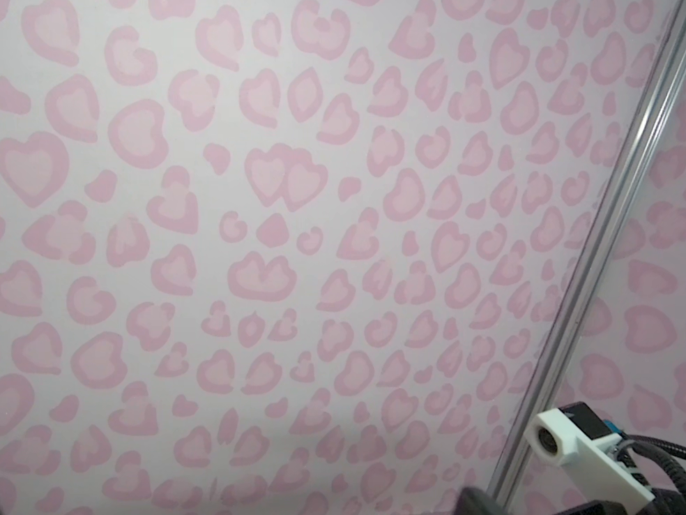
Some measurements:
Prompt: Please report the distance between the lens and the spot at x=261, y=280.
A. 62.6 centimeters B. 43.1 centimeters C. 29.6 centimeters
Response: A

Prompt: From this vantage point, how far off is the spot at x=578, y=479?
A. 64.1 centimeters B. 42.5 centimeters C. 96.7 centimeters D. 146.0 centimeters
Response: B

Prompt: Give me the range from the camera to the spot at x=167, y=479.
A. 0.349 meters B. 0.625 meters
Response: B

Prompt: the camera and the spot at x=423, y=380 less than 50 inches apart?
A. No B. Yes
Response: B

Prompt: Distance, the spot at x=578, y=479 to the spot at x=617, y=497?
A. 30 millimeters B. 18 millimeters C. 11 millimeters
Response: A

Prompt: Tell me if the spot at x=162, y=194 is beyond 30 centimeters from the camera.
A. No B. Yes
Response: B

